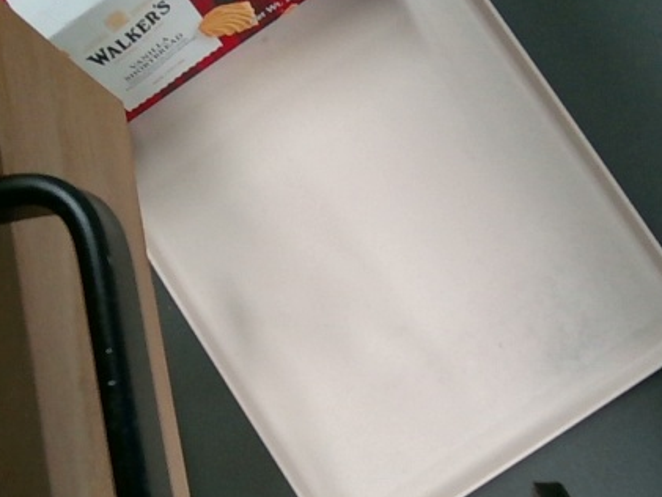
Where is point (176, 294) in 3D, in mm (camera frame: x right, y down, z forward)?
(-98, 30, 396)

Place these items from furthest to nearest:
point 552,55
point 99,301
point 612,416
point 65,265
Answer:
point 552,55, point 612,416, point 65,265, point 99,301

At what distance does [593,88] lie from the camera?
0.374 metres

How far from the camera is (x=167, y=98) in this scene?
411 millimetres

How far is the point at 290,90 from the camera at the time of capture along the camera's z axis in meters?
0.400

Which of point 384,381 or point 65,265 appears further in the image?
point 384,381

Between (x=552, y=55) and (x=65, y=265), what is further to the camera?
(x=552, y=55)

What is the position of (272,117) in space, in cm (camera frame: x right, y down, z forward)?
(-3.7, -8.4, 40.0)

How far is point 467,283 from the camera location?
1.223 feet

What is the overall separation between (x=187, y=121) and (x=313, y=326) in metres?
0.156

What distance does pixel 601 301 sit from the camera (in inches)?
14.15

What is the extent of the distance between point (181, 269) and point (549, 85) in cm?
26.2

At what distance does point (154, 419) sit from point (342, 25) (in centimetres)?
33.0

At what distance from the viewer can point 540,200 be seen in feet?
1.219

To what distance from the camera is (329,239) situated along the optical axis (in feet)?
1.272

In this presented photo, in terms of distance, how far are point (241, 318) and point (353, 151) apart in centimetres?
12.8

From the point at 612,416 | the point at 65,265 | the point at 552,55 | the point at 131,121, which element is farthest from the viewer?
the point at 131,121

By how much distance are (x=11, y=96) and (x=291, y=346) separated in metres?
0.237

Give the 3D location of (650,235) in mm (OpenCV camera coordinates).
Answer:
(194, -8, 353)

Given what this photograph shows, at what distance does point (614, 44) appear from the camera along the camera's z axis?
375 millimetres

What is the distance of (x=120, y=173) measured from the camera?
238 mm

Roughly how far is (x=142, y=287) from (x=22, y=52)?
82mm
